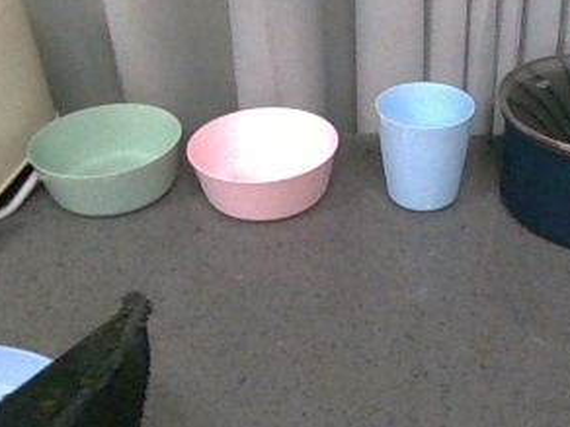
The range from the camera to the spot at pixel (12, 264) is 58 cm.
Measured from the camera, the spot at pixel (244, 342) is 49 cm away.
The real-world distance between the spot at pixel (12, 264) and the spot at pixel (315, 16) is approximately 31 cm.
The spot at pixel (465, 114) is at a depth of 58 cm.
